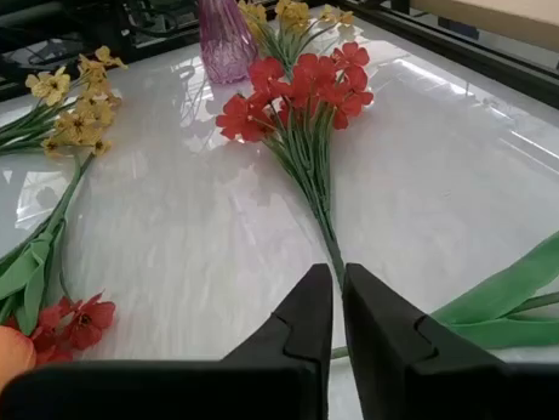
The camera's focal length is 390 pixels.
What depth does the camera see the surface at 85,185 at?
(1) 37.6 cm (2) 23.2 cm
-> (1)
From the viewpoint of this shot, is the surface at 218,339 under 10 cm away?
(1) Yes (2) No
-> (2)
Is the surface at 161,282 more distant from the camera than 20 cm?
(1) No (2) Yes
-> (2)
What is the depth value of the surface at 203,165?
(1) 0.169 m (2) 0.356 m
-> (2)
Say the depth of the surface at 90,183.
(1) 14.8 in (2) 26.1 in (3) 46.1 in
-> (1)
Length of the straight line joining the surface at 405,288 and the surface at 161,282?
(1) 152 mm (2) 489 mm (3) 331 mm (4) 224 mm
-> (1)
